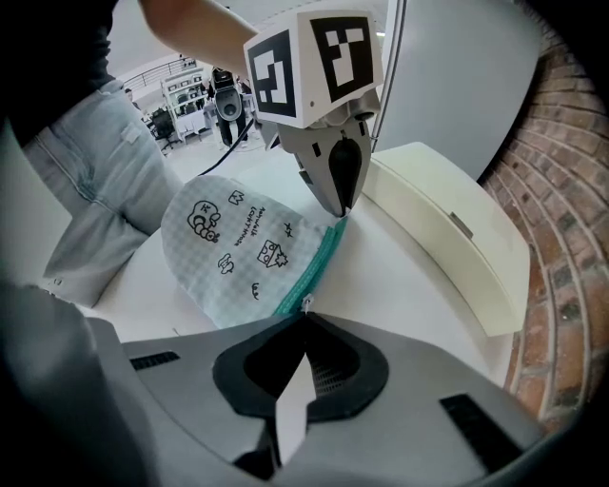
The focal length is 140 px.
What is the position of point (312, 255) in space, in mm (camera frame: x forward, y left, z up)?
(141, -6, -13)

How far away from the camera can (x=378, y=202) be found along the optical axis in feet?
0.68

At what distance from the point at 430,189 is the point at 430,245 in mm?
74

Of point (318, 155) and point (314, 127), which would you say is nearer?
point (314, 127)

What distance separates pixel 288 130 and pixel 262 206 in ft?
0.27

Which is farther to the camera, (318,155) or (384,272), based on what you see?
(384,272)

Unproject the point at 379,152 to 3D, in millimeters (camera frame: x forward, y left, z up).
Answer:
(193, -116, 142)

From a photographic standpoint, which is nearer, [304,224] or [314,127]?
[314,127]

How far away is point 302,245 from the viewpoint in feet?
0.48

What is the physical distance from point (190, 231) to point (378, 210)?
24.8cm

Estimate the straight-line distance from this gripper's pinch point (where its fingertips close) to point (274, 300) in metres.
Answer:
0.03

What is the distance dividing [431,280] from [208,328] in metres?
0.26

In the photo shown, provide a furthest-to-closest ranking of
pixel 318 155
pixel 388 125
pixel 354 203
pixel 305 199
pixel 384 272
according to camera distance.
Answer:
pixel 388 125
pixel 305 199
pixel 354 203
pixel 384 272
pixel 318 155

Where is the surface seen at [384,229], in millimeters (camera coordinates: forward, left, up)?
(187, -110, 17)

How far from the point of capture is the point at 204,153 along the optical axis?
220.4 centimetres

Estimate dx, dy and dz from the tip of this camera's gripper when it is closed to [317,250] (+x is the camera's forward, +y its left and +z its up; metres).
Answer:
(0.037, -0.018, 0.044)

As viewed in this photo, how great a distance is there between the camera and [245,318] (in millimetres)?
120

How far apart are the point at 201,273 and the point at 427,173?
320mm

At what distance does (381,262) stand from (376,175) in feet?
0.41

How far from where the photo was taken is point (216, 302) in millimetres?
110

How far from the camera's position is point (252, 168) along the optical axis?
0.889ft

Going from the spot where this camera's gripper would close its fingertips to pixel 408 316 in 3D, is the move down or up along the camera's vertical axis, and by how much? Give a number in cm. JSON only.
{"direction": "down", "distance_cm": 2.6}

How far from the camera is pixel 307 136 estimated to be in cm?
10.5

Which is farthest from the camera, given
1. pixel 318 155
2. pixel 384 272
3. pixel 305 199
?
pixel 305 199

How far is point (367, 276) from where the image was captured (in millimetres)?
150

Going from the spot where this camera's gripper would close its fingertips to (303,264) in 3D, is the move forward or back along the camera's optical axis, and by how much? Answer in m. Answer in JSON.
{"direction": "forward", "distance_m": 0.029}

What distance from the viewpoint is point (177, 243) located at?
11.7 cm
